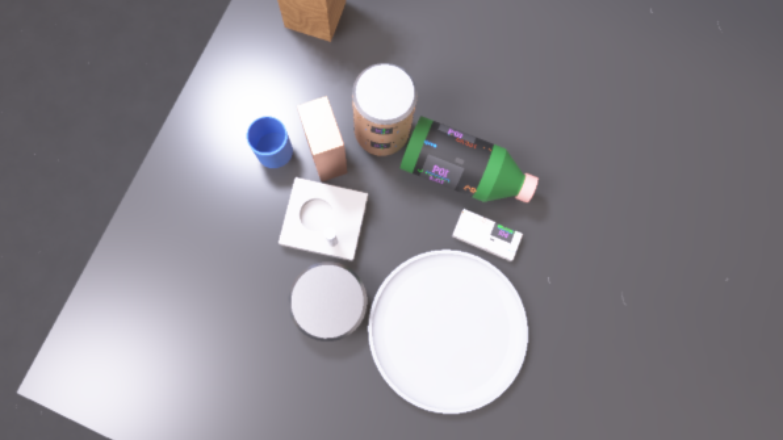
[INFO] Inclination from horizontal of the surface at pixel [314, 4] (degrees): 90
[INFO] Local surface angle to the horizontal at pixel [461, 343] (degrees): 0
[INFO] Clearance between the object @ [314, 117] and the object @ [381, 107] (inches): 0.9
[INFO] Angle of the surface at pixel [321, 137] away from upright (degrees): 90
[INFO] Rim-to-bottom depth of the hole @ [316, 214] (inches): 0.5
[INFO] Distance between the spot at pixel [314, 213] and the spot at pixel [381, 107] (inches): 6.4
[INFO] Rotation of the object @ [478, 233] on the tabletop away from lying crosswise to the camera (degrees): 23
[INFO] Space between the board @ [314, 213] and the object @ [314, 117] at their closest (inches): 0.2
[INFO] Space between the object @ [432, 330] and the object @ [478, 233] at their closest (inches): 0.5
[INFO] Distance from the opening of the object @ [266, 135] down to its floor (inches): 2.1
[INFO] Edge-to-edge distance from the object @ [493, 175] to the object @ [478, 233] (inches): 0.7
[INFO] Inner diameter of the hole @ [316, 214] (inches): 1.5
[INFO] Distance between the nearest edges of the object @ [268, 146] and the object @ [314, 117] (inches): 0.7
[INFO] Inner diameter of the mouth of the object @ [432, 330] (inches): 6.6
